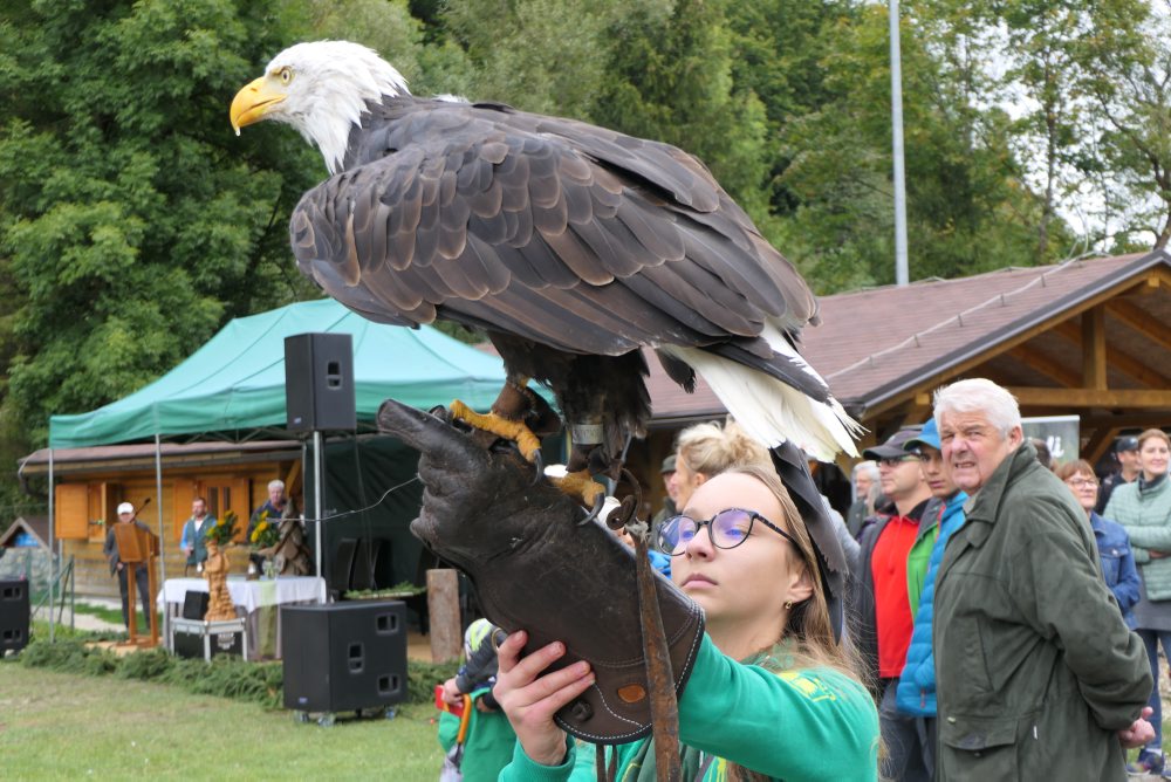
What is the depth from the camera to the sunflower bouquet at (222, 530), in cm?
1246.1
